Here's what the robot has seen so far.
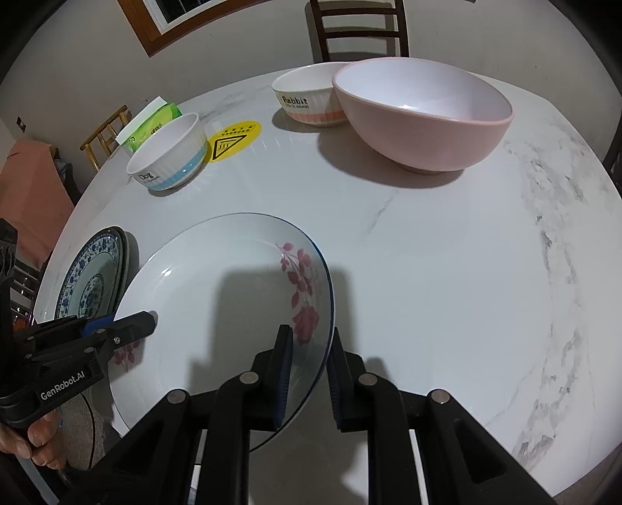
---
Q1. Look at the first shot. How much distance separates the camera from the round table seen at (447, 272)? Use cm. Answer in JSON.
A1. {"estimate_cm": 14.4}

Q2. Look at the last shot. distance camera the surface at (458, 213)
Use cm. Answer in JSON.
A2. {"estimate_cm": 16.1}

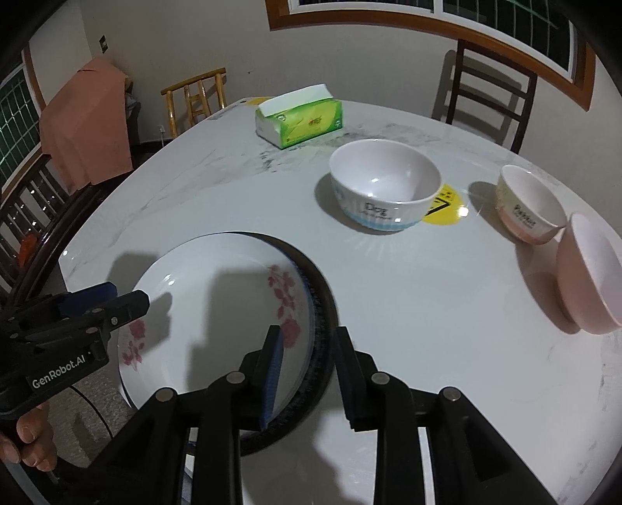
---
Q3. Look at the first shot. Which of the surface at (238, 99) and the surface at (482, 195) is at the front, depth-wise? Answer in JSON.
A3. {"estimate": "surface at (482, 195)"}

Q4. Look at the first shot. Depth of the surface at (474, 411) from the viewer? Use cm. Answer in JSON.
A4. {"estimate_cm": 9.9}

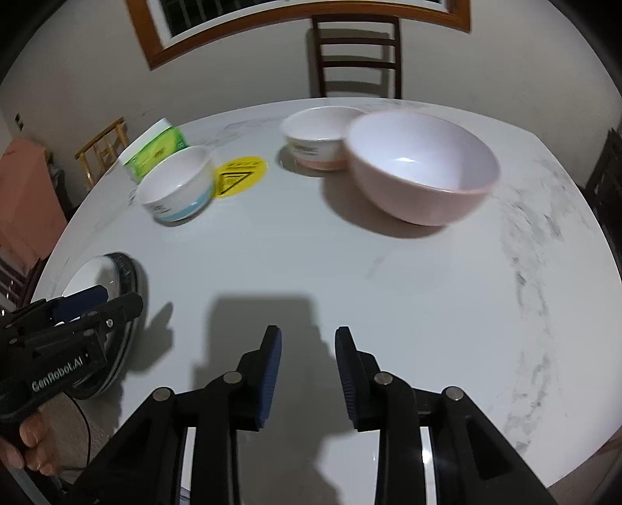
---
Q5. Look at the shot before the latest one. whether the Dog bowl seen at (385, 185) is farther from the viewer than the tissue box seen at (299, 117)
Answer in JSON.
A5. {"estimate": false}

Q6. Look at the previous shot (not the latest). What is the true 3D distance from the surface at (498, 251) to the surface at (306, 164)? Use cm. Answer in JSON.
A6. {"estimate_cm": 28.6}

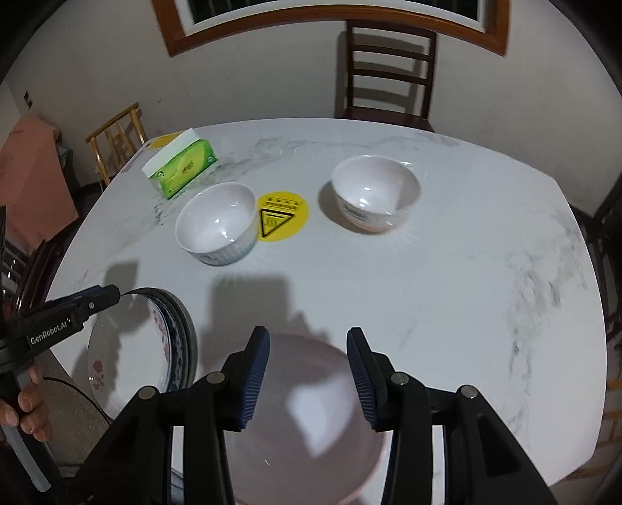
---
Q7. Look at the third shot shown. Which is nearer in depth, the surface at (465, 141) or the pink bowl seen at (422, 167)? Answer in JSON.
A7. {"estimate": "surface at (465, 141)"}

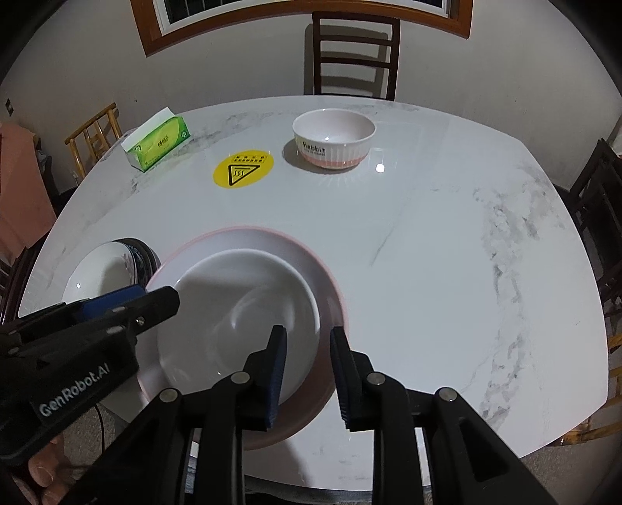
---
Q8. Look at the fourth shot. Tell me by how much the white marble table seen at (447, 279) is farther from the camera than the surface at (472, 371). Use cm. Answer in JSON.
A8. {"estimate_cm": 5.9}

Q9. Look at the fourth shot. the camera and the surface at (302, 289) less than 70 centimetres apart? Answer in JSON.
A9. {"estimate": true}

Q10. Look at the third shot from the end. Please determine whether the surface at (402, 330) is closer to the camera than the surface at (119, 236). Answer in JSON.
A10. {"estimate": true}

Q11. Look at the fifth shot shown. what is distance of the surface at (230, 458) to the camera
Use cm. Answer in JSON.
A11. {"estimate_cm": 4.3}

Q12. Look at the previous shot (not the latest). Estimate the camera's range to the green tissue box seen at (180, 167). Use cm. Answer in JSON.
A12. {"estimate_cm": 38.1}

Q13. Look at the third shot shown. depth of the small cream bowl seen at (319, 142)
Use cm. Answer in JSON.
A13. {"estimate_cm": 22.8}

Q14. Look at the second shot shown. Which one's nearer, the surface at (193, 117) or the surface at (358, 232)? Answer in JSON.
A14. {"estimate": "surface at (358, 232)"}

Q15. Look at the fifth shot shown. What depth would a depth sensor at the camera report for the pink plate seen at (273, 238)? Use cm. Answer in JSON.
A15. {"estimate_cm": 16.2}

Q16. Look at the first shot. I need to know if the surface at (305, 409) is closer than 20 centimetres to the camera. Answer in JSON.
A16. {"estimate": true}

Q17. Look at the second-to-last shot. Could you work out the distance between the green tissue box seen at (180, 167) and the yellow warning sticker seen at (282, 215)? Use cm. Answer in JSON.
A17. {"estimate_cm": 23.8}

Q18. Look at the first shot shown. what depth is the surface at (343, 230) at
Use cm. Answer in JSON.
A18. {"estimate_cm": 17.7}

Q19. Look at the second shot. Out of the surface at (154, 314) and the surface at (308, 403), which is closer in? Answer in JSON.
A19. {"estimate": "surface at (308, 403)"}

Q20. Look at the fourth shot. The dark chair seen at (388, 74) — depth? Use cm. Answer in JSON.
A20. {"estimate_cm": 64.2}

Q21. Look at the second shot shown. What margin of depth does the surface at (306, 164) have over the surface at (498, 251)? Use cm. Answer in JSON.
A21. {"estimate_cm": 11.4}

